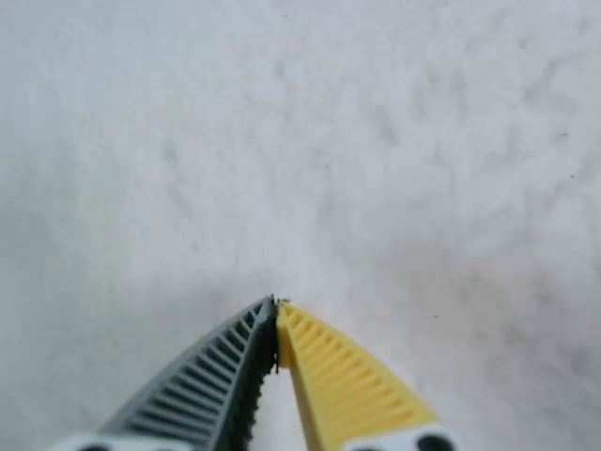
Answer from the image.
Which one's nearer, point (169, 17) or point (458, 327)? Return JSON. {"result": "point (458, 327)"}
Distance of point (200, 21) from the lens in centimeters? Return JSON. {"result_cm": 18.5}
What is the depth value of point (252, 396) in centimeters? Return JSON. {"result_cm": 10.1}
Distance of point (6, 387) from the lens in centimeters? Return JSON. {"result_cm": 14.8}
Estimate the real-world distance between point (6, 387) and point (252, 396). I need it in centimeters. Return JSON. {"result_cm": 10.4}
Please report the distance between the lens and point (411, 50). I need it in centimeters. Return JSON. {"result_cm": 17.2}
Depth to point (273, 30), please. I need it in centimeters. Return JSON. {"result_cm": 18.0}
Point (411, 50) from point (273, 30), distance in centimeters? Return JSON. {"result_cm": 5.8}
